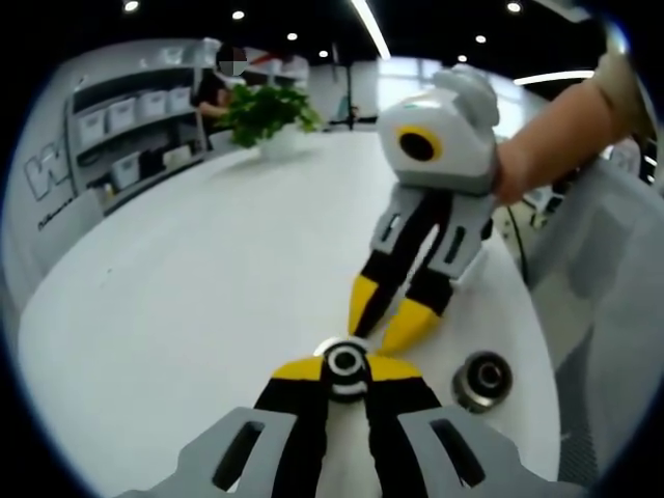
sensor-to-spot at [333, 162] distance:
614 mm
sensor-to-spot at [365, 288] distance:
154 mm
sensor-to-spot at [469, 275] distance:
203 mm
